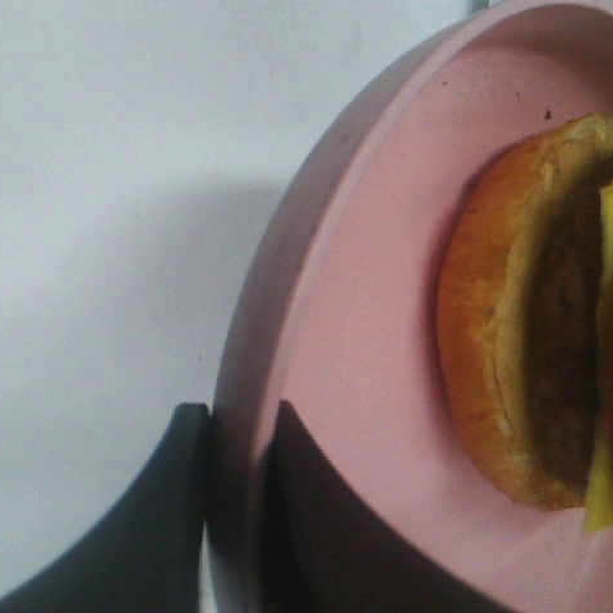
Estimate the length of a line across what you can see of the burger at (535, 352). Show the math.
Physical size: about 8.8 cm
Endpoints: (535, 134), (535, 508)
Size in the image = 508 - 134 = 374 px
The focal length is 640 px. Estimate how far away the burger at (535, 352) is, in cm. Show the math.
Distance = focal length * physical size / size in the image = 640 * 8.8 / 374 = 15.1 cm
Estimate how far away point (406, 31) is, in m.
0.363
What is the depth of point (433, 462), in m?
0.163
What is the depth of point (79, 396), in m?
0.274
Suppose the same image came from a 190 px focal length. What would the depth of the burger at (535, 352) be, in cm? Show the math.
Distance = focal length * physical size / size in the image = 190 * 8.8 / 374 = 4.5 cm
